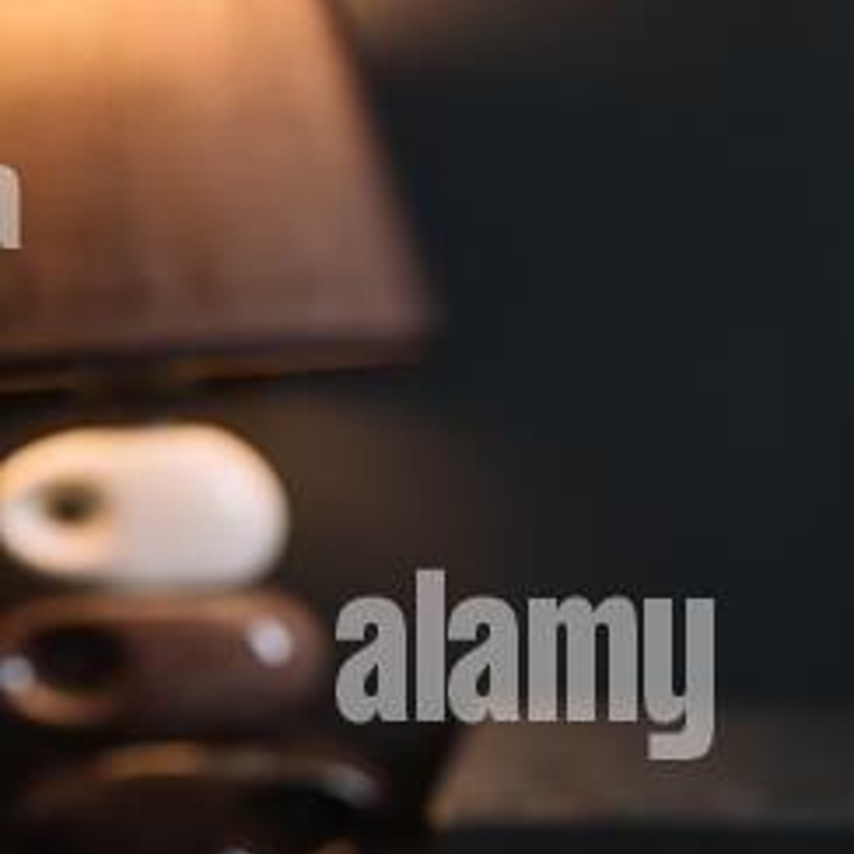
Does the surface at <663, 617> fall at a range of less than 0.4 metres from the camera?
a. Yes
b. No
b.
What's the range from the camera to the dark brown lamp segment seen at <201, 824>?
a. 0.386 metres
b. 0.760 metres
b.
